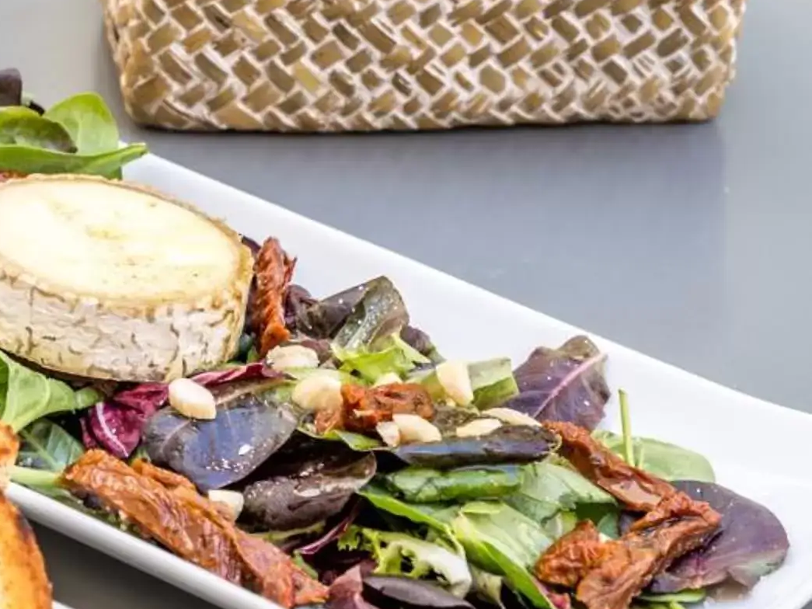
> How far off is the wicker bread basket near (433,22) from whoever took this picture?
0.965 meters.
